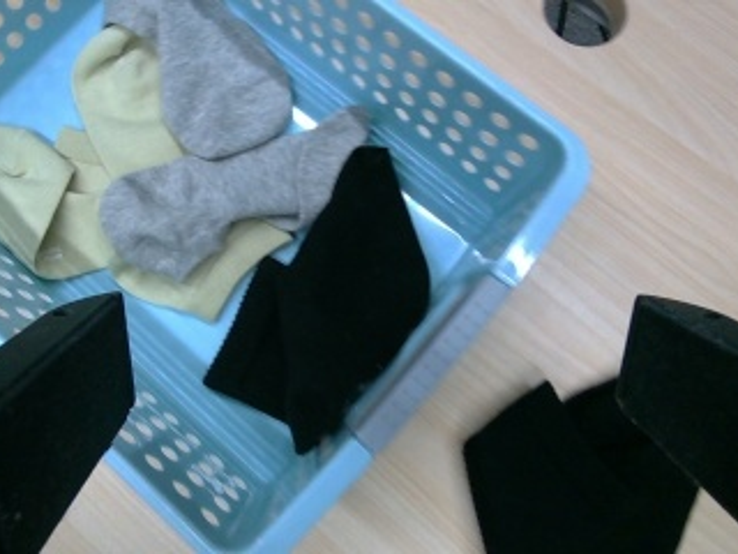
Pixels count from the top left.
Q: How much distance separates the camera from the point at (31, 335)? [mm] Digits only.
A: 69
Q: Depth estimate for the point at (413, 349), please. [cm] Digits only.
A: 20.4
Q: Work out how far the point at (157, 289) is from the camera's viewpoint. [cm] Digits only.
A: 25.9
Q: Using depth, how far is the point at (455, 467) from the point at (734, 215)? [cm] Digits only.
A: 20.5
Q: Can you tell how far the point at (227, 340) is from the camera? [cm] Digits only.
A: 25.2
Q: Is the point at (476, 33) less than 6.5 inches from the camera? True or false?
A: False
